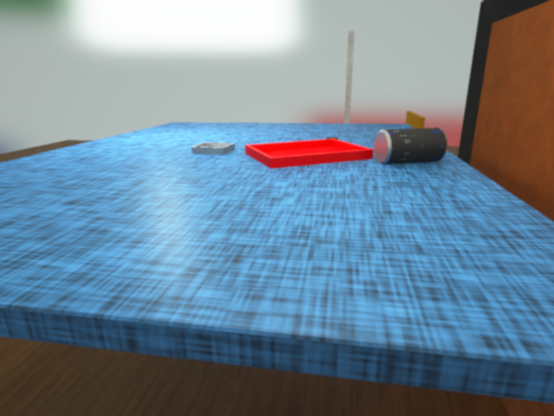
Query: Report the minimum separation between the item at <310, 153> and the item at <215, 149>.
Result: 4 centimetres.
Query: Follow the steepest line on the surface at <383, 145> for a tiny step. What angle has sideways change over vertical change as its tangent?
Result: 0°.
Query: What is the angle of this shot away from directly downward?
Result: 71°.
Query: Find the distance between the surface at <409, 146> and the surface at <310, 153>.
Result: 22 centimetres.
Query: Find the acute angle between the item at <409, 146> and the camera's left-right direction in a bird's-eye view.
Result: 11°.
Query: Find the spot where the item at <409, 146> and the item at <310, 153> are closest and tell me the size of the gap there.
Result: 2 centimetres.
